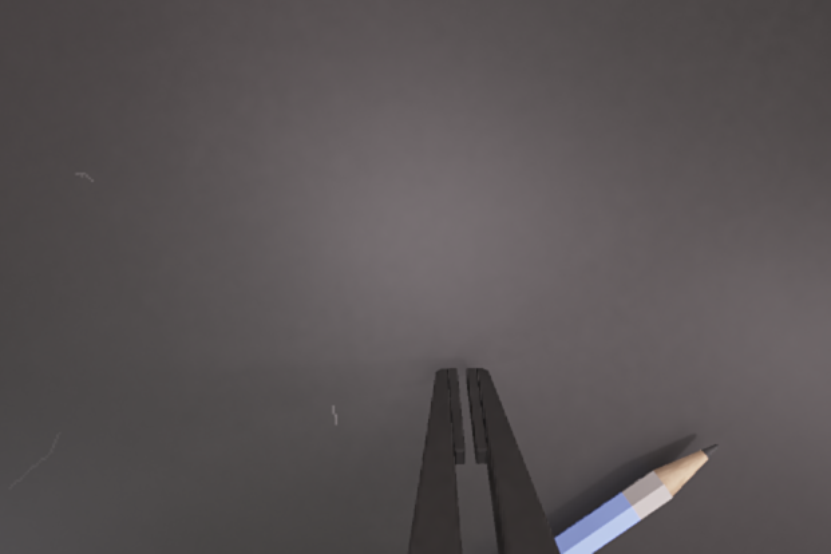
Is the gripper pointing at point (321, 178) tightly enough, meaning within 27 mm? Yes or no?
no
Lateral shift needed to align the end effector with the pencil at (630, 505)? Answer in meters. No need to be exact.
right: 0.04 m
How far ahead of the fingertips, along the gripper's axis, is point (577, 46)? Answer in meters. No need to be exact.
0.03 m
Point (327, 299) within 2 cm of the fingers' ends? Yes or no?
no
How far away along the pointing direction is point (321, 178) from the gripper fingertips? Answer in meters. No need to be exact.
0.02 m
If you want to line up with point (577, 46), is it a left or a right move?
right
